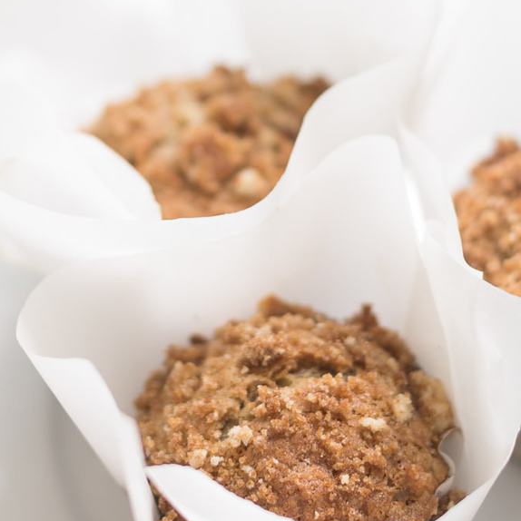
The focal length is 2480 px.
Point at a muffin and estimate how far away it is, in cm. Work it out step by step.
Location: (296, 429)
Endpoints: (142, 439), (453, 419)
Span in the image = √((453 - 142)² + (439 - 419)²) = 312 px
Physical span ≈ 6.3 cm
Depth = focal length · physical span / span in the image = 2480 · 6.3 / 312 = 50.1 cm
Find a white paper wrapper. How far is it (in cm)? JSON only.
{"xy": [132, 39], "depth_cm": 60.5}
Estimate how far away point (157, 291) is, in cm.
52.2
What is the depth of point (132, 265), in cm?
51.3
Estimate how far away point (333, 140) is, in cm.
53.6
